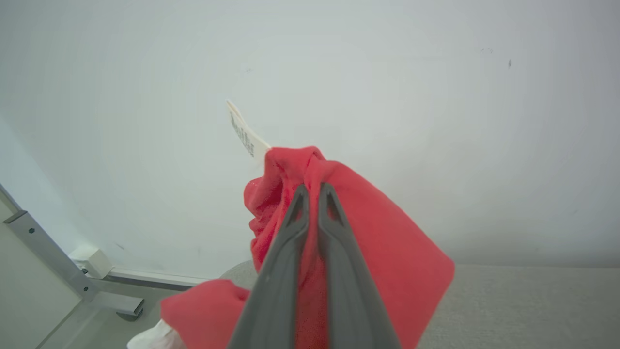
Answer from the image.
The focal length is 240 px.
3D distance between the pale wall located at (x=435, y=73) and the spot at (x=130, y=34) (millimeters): 480
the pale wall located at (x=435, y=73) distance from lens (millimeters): 321
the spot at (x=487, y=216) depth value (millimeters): 412
